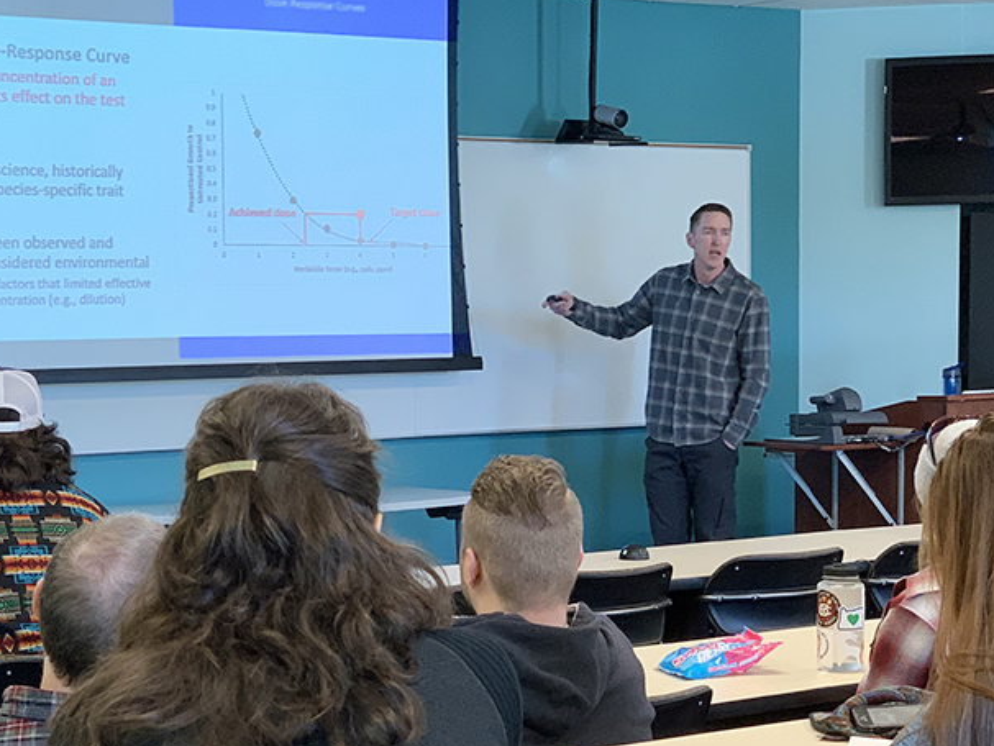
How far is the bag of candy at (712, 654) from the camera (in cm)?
352.0
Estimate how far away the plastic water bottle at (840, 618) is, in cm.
347.3
